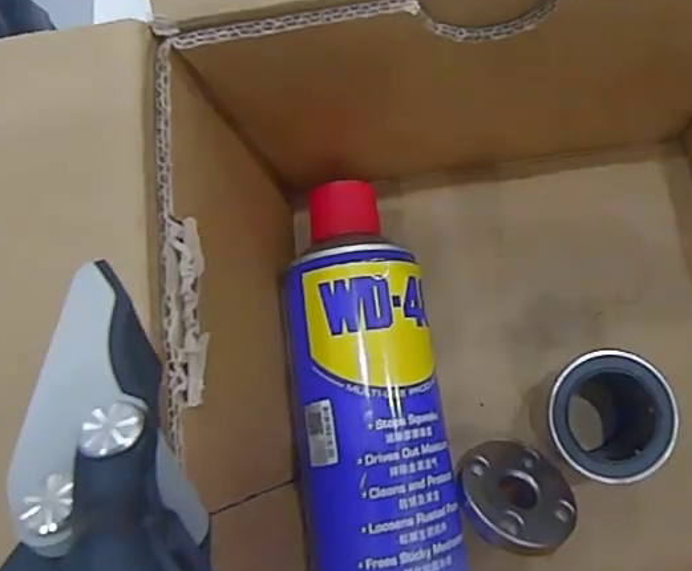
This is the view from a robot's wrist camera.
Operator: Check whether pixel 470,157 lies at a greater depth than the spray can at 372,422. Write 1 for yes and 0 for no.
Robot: 1
